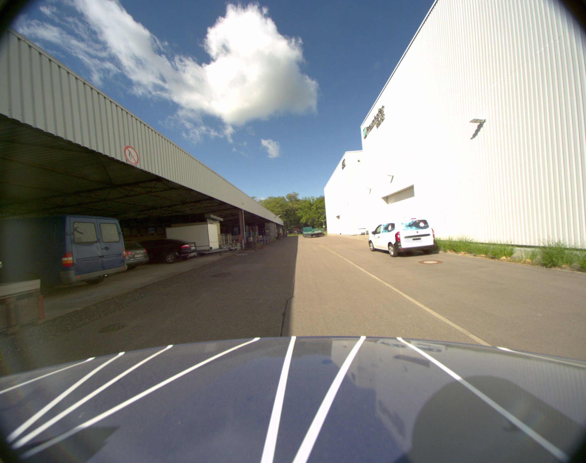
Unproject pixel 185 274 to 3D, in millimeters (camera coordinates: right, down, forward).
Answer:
(-4767, 1764, 9001)

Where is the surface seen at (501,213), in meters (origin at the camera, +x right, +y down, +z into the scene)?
(9.28, -0.89, 9.19)

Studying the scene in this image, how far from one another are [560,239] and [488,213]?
2.91m

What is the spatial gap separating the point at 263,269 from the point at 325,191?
59.1 m

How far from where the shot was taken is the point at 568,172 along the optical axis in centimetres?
684

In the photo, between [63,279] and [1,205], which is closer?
[63,279]

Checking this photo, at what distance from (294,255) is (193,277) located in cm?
751

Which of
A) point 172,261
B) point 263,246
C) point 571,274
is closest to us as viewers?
point 571,274

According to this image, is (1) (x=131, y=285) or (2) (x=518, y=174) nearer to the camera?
(1) (x=131, y=285)

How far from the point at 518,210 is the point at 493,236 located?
1633 mm

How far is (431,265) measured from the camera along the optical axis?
7.96 m

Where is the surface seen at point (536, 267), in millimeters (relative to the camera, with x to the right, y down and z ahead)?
(7189, 995, 6109)

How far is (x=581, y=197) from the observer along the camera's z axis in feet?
21.5

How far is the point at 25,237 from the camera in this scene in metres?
5.50

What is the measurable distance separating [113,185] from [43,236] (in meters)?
8.51

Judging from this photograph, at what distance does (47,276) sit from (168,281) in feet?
9.85

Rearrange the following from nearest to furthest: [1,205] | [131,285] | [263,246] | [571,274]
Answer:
[571,274] → [131,285] → [1,205] → [263,246]

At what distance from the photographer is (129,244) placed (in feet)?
32.7

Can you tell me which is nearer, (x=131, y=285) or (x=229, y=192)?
(x=131, y=285)

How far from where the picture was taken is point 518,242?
8.58 metres

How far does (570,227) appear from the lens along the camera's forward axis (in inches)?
271

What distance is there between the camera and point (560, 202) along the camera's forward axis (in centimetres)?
711

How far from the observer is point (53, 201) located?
1356 centimetres
